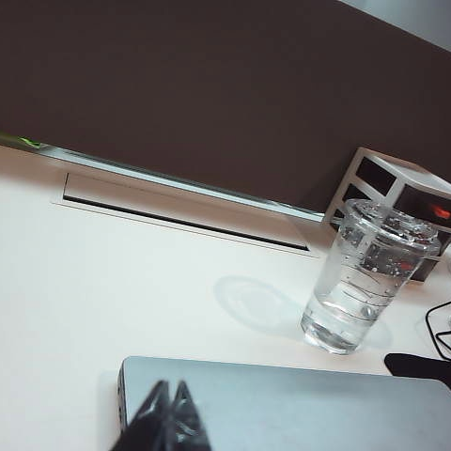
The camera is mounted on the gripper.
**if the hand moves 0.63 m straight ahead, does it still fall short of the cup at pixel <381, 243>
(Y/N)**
N

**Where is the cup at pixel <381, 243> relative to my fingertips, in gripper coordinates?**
15.7 cm right, 12.0 cm down and 26.4 cm forward

